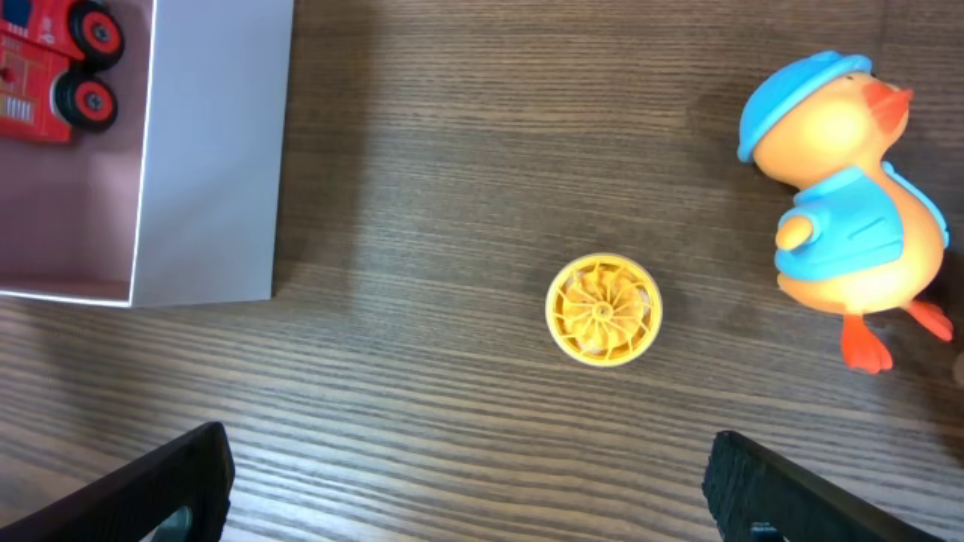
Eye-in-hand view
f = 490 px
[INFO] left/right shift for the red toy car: Left: 23.9 cm
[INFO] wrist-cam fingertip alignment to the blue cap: Right: 12.8 cm, up: 6.3 cm
